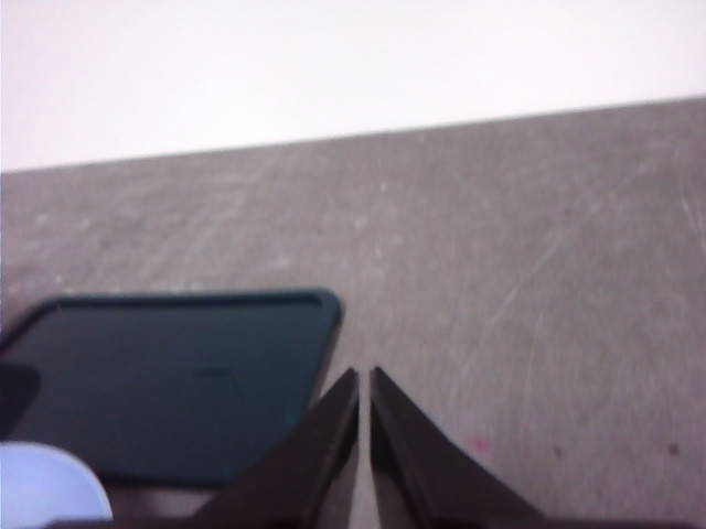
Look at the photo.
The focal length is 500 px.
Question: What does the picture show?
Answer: A blurry view of a dark tray and part of a pale rounded object on a grey-brown surface, with dark gripper fingers at the bottom.

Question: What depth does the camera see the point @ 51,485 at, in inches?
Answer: 9.5in

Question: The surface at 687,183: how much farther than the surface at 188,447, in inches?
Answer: 7.3in

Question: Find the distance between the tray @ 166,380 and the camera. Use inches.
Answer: 12.6in

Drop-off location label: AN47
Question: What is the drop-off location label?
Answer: The drop-off location label is AN47.

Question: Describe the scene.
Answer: A dark, shallow tray lies on a speckled grey-brown surface, with part of a pale, rounded object in front of it at the lower left. The dark fingers of a gripper reach in from the bottom edge. Behind the surface is a plain, bright white background.

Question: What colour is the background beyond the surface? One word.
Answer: White

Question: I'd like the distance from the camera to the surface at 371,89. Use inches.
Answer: 27.0in

